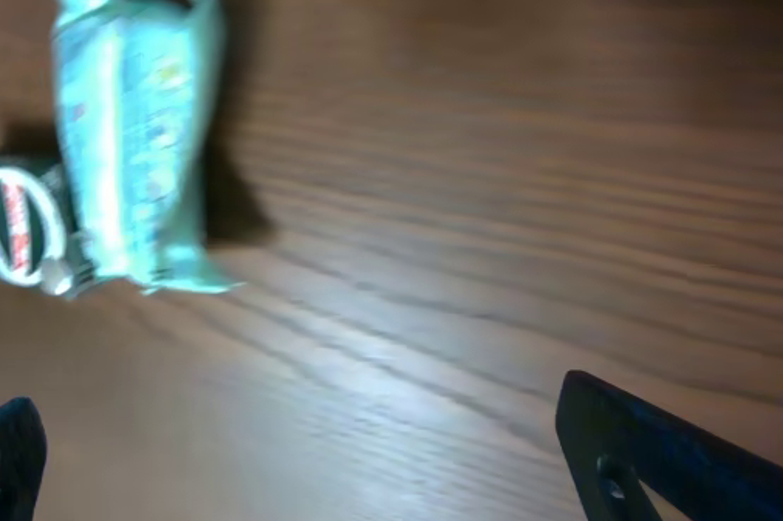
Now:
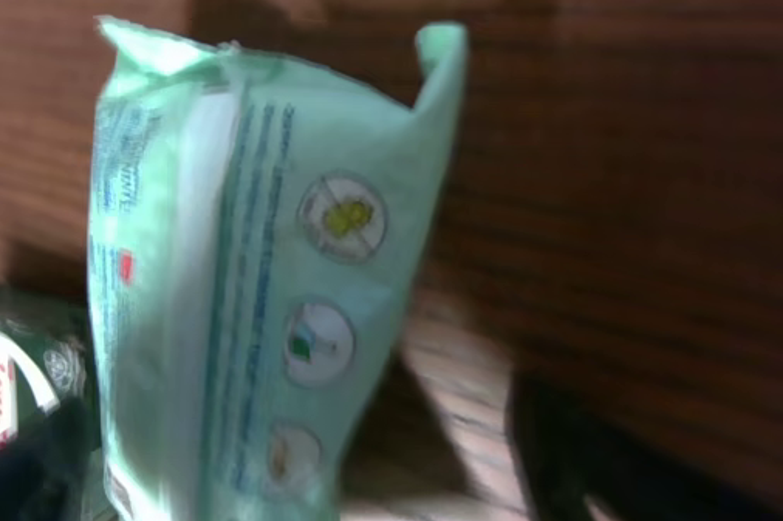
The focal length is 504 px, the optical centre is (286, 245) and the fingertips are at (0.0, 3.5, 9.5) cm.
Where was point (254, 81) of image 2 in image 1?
[129, 18]
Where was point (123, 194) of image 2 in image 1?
[73, 74]
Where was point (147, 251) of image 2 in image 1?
[88, 101]
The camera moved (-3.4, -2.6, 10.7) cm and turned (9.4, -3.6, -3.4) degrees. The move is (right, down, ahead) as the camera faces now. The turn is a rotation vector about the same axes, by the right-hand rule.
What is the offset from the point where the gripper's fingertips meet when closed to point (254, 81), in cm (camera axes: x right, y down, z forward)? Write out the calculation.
Match in image 1: (129, 18)
Lens distortion: small
With the camera's turn undone = (129, 18) rotated by (-9.4, 3.6, 3.4) degrees = (181, 107)
Parallax in x = 181 - 254 = -73 px
Pixels from centre = 181 - 286 = -105 px
Depth = (focal length * move right - pixels from centre * move ahead) / parallax = (504 * (-3.4) - (-105) * 10.7) / (-73) = (-1713.6 - (-1123.5)) / (-73) = -590.1 / (-73) = 8.1 cm
Right of the camera = (x - centre x) * depth / focal length = (254 - 286) * 8.1 / 504 = -0.5 cm
Down from the camera = (y - centre y) * depth / focal length = (81 - 245) * 8.1 / 504 = -2.6 cm
Offset = (right, down, depth) - fingertips = (-0.5, -2.6, 8.1) - (0.0, 3.5, 9.5) = (-0.5, -6.1, -1.4) cm
Between the fingers? no
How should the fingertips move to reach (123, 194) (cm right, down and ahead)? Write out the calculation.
Match in image 1: (73, 74)
Lens distortion: small
With the camera's turn undone = (73, 74) rotated by (-9.4, 3.6, 3.4) degrees = (125, 154)
Parallax in y = 154 - 194 = -40 px
Pixels from centre = 154 - 245 = -91 px
Depth = (focal length * move down - pixels from centre * move ahead) / parallax = (504 * (-2.6) - (-91) * 10.7) / (-40) = (-1310.4 - (-973.7)) / (-40) = -336.7 / (-40) = 8.4 cm
Right of the camera = (x - centre x) * depth / focal length = (123 - 286) * 8.4 / 504 = -2.7 cm
Down from the camera = (y - centre y) * depth / focal length = (194 - 245) * 8.4 / 504 = -0.9 cm
Offset = (right, down, depth) - fingertips = (-2.7, -0.9, 8.4) - (0.0, 3.5, 9.5) = (-2.7, -4.4, -1.1) cm
Between the fingers? no
